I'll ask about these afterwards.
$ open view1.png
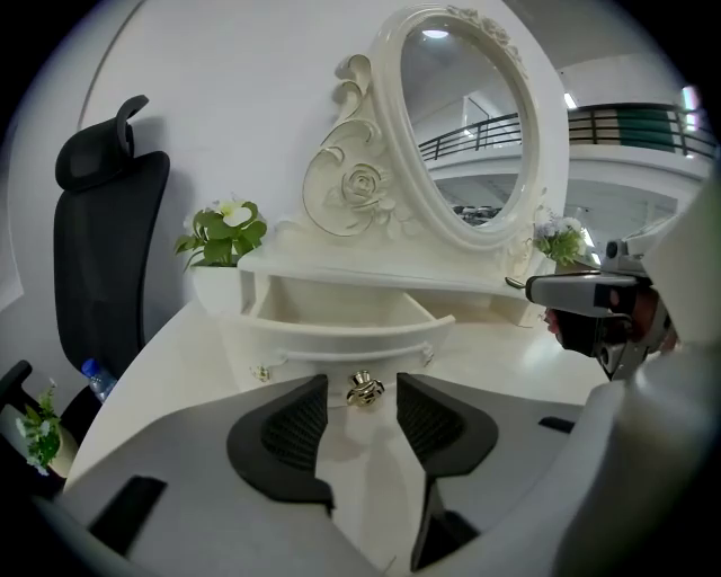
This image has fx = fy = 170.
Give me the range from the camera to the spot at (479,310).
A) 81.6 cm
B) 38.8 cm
B)

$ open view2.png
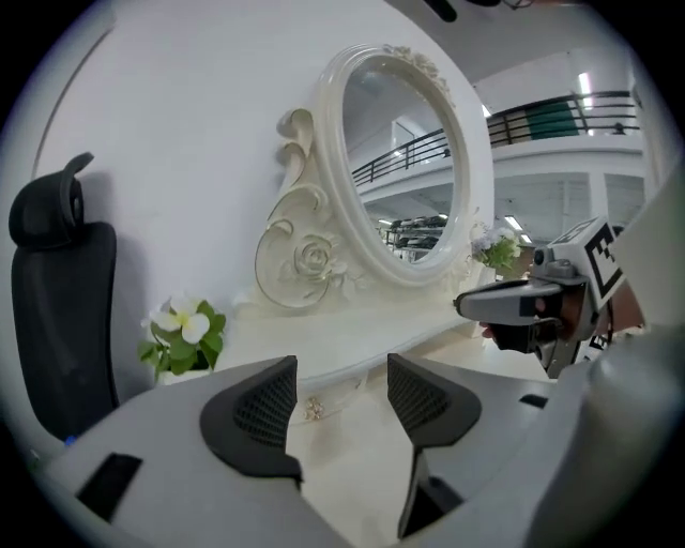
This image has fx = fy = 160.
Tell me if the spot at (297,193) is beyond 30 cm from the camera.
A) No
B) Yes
A)

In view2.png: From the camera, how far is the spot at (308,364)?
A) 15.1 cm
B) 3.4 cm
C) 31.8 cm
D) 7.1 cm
A)

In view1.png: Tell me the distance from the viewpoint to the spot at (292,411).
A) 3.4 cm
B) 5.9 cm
B)

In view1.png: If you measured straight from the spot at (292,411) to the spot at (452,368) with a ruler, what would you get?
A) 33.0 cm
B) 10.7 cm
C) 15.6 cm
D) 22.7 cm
D)

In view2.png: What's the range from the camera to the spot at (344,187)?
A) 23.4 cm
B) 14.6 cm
A)

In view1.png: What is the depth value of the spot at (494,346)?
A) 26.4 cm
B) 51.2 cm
A)

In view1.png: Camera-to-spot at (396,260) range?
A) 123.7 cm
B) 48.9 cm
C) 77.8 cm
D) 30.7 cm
D)

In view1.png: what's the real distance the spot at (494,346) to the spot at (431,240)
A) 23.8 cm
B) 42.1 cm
A)

